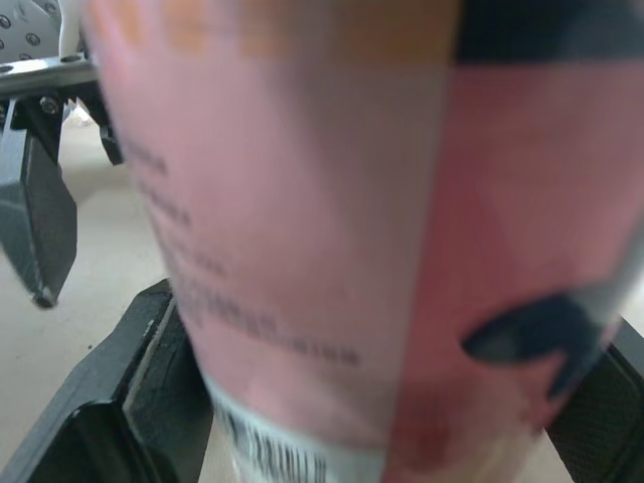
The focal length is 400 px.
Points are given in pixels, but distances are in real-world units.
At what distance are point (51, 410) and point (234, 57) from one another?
5.2cm

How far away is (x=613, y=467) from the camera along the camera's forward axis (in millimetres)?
61

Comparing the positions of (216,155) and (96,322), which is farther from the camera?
(96,322)

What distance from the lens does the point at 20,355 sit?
4.69 inches

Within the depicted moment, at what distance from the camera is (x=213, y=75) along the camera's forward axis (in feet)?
0.128

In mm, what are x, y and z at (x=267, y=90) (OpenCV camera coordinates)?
(-5, -14, 37)

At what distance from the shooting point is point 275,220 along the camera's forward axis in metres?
0.042

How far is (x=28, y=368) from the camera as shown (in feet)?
0.377

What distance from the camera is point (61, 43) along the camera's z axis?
0.444ft

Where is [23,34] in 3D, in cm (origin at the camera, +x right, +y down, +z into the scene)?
(-12.3, -8.5, 16.1)

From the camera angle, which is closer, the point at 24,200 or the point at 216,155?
the point at 216,155

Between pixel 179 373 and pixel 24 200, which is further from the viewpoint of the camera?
pixel 24 200

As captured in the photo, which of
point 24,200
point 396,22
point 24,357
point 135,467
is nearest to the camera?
point 396,22

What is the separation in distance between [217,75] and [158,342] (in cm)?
4.3

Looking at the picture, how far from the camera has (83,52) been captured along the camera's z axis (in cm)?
12.9

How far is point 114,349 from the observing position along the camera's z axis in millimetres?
61

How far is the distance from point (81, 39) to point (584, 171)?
157 millimetres

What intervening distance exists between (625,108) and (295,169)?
0.111 ft

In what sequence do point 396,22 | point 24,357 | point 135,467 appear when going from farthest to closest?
1. point 24,357
2. point 135,467
3. point 396,22

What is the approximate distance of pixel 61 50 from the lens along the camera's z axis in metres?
0.136

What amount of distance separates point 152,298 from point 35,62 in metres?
0.102

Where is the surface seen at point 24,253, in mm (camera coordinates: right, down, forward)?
(-65, 2, 86)

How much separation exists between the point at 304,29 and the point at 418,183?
0.059 ft
